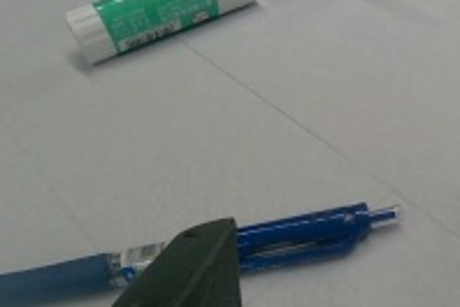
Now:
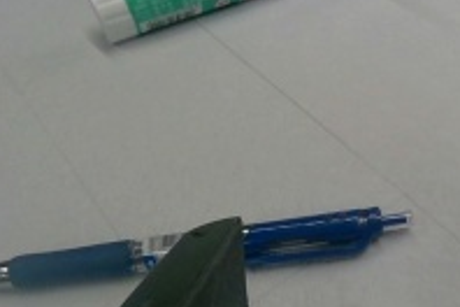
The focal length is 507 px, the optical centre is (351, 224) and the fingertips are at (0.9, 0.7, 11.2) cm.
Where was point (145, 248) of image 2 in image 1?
[124, 260]
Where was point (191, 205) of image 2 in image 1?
[173, 216]
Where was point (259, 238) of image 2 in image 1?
[246, 241]
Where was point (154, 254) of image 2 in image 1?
[133, 266]
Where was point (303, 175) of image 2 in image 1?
[287, 178]
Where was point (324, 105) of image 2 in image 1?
[307, 109]
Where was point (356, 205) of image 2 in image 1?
[343, 203]
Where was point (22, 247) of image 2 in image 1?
out of view
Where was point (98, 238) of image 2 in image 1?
[77, 253]
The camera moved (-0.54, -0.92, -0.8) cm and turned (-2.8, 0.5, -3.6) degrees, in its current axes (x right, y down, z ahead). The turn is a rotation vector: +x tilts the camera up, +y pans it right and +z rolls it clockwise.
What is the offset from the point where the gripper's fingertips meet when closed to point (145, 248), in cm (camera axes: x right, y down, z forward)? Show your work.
Match in image 1: (124, 260)
Lens distortion: small
Without the rotation = (124, 260) rotated by (2.8, -0.5, 3.6) degrees = (118, 221)
Shift in x = 118 - 145 = -27 px
Pixels from centre = 118 - 351 = -233 px
Depth = (focal length * move right - pixels from centre * move ahead) / shift = (507 * (-0.54) - (-233) * (-0.8)) / (-27) = (-273.78 - 186.4) / (-27) = -460.18 / (-27) = 17.0 cm
Right of the camera = (x - centre x) * depth / focal length = (145 - 351) * 17.0 / 507 = -6.9 cm
Down from the camera = (y - centre y) * depth / focal length = (248 - 224) * 17.0 / 507 = 0.8 cm
From the fingertips = (right, down, depth) - fingertips = (-6.9, 0.8, 17.0) - (0.9, 0.7, 11.2) = (-7.8, 0.1, 5.8) cm
Would closing now pinch that exact spot? no
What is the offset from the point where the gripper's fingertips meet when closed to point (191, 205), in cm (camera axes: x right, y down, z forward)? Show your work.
Match in image 1: (173, 216)
Lens distortion: small
Without the rotation = (173, 216) rotated by (2.8, -0.5, 3.6) degrees = (169, 180)
Shift in y = 180 - 205 = -25 px
Pixels from centre = 180 - 224 = -44 px
Depth = (focal length * move down - pixels from centre * move ahead) / shift = (507 * (-0.92) - (-44) * (-0.8)) / (-25) = (-466.44 - 35.2) / (-25) = -501.64 / (-25) = 20.1 cm
Right of the camera = (x - centre x) * depth / focal length = (191 - 351) * 20.1 / 507 = -6.3 cm
Down from the camera = (y - centre y) * depth / focal length = (205 - 224) * 20.1 / 507 = -0.8 cm
From the fingertips = (right, down, depth) - fingertips = (-6.3, -0.8, 20.1) - (0.9, 0.7, 11.2) = (-7.2, -1.5, 8.9) cm
Would closing now pinch that exact spot? no
